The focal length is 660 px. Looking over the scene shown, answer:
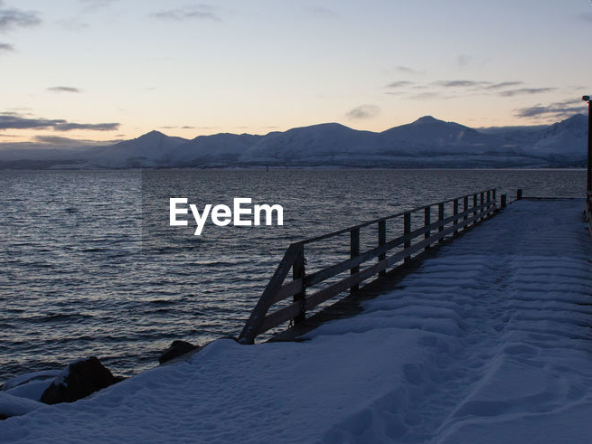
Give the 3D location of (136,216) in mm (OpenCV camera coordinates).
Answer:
(-15214, -508, 63918)

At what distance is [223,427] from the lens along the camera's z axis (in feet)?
19.7

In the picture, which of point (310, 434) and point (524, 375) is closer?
point (310, 434)

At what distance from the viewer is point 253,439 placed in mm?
5686

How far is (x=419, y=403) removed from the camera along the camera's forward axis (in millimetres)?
6763

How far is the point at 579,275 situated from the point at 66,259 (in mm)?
26092

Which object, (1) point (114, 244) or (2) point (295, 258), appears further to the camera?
(1) point (114, 244)

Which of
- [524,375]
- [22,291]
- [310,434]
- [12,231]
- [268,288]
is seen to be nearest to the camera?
[310,434]

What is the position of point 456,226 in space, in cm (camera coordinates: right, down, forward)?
(589, 17, 2403)

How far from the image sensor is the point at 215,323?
64.9ft

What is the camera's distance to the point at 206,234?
45093 mm

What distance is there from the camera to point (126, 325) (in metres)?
20.0

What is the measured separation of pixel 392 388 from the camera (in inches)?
265

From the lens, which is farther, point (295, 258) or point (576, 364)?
point (295, 258)

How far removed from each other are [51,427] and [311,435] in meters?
2.24

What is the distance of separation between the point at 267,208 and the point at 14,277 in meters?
41.8

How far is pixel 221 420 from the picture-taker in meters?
6.20

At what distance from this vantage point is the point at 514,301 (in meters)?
11.9

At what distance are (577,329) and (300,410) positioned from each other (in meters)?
5.41

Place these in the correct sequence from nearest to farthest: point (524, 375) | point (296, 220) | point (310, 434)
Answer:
point (310, 434), point (524, 375), point (296, 220)

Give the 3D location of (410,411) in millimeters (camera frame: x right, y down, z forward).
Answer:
(1132, 1869, 6509)

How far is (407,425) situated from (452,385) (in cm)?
132

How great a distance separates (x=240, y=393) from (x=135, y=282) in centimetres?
2077
